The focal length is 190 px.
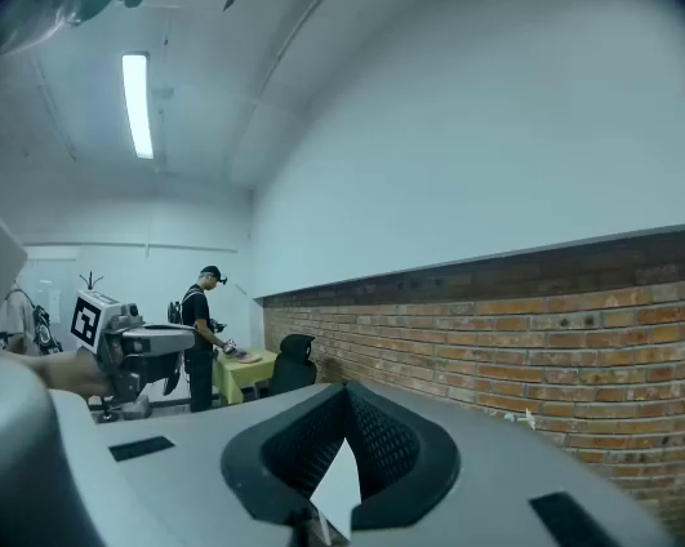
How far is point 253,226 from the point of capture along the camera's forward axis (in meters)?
2.709

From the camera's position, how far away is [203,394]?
1385 millimetres

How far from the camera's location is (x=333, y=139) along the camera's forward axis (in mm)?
1186

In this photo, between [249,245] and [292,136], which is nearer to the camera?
[292,136]

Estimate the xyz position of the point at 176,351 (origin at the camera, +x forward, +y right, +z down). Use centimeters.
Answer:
(21.1, -23.2, 10.4)

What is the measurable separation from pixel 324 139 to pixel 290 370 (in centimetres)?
161.5

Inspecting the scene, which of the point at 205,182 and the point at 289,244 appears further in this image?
the point at 205,182

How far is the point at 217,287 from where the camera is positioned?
2422mm

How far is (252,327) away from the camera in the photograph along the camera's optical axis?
255.0 centimetres

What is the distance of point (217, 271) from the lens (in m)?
1.908

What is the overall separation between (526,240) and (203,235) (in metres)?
3.187

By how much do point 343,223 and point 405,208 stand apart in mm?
393

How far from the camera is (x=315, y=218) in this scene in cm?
130.3

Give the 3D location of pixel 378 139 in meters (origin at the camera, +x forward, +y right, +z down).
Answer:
(0.873, 0.176, -0.671)

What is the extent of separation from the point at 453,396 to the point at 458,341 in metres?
0.244

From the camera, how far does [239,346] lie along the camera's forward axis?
2401 mm

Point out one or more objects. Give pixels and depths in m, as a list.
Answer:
- table (238,374): 1.494 m

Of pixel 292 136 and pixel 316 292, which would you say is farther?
pixel 292 136
